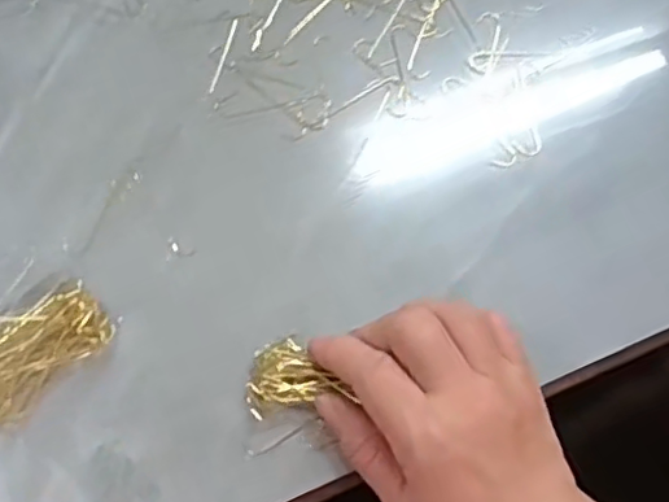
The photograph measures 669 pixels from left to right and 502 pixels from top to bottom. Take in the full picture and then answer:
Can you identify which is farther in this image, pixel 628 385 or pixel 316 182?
pixel 628 385

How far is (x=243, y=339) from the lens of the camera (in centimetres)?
36.8

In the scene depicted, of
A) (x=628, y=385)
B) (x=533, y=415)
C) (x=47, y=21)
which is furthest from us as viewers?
(x=628, y=385)

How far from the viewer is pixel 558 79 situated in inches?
17.11

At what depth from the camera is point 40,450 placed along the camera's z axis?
341 mm

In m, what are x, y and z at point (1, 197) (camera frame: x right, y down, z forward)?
(-0.172, -0.028, 0.391)

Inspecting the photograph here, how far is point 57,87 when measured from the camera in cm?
42.0

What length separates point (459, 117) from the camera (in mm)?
423

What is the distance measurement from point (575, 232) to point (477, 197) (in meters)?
0.055

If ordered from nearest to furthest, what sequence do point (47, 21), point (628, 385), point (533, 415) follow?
1. point (533, 415)
2. point (47, 21)
3. point (628, 385)

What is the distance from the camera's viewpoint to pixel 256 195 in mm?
400

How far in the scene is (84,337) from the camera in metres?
0.356

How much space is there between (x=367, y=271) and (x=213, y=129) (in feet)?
0.384

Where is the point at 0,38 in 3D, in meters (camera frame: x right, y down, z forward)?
(-0.191, -0.122, 0.431)

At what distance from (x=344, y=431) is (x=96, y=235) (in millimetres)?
160

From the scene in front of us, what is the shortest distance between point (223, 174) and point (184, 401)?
122 millimetres

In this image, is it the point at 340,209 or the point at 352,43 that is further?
the point at 352,43

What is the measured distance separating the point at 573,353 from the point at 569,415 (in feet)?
0.556

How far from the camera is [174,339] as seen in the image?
14.34 inches

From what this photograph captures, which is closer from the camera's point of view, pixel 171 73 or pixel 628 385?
pixel 171 73

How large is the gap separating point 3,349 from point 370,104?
0.744 feet

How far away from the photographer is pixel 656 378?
0.497 metres

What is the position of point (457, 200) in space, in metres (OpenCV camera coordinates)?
(0.065, -0.027, 0.405)
